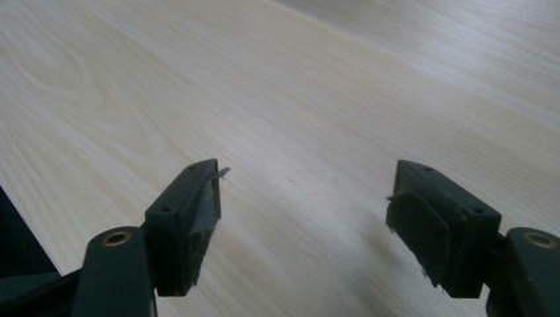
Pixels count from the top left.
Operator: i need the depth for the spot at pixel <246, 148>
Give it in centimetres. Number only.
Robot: 14.6
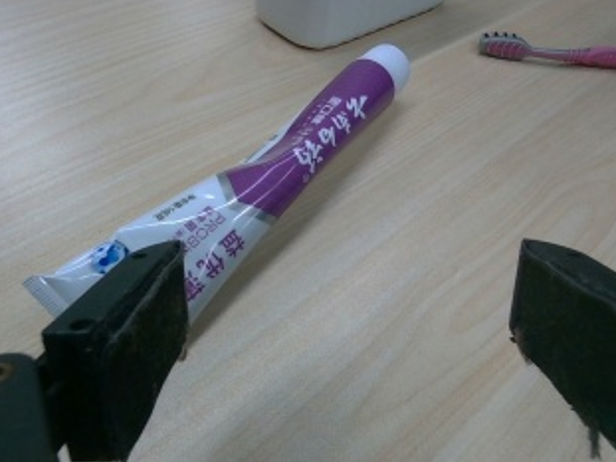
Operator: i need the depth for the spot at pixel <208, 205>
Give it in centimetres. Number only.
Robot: 15.0
